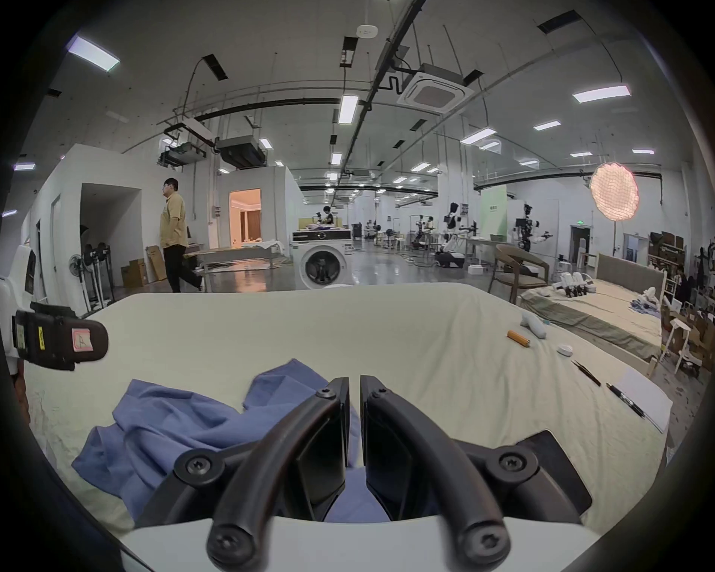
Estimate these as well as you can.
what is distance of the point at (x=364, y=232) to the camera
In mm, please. Approx. 8014 millimetres
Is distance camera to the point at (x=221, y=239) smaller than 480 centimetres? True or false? False
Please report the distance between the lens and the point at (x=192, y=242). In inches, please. Approx. 203.5 inches
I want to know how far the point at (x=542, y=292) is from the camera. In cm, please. Approx. 123.6 centimetres
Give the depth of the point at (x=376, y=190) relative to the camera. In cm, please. Approx. 755.3 centimetres
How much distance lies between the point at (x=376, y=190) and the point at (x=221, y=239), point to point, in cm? Approx. 585.7 centimetres
